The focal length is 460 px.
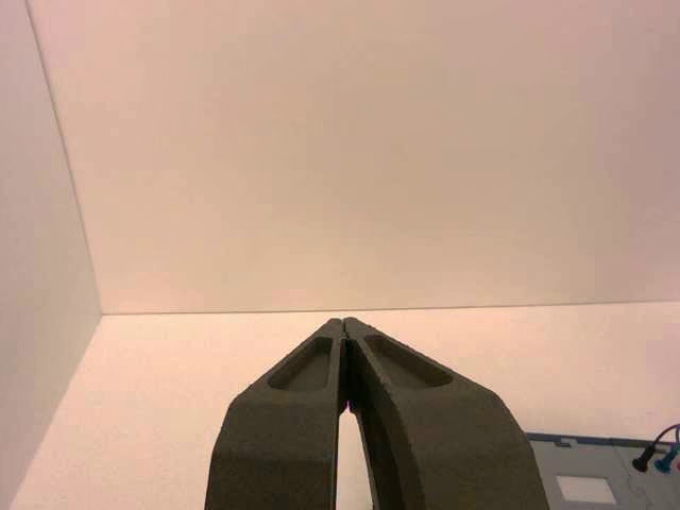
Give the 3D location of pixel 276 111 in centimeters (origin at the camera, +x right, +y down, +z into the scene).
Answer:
(-7.8, -17.6, 55.9)

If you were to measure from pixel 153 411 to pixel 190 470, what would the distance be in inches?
3.75

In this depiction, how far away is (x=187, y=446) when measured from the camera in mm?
498

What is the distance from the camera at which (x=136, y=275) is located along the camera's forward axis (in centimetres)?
66.4

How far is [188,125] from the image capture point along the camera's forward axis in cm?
55.9

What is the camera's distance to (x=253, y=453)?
0.07 m

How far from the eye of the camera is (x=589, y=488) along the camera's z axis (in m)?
0.45

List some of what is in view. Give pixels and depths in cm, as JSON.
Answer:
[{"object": "box", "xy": [587, 468], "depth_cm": 46.7}, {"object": "white counter", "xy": [184, 372], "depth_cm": 58.7}]

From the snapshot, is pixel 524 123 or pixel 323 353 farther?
pixel 524 123

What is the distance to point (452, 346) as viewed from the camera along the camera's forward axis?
64.9cm

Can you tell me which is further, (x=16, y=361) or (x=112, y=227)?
(x=112, y=227)

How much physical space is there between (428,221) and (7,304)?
0.52 meters

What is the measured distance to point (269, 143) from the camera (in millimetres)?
580

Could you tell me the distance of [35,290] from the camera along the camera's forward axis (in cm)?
50.0

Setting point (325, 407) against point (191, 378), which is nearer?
point (325, 407)

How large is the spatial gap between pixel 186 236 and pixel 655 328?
70.0 centimetres

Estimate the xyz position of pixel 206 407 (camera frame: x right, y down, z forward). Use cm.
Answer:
(-16.2, 18.4, 54.5)

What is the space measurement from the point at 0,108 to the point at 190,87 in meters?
0.20
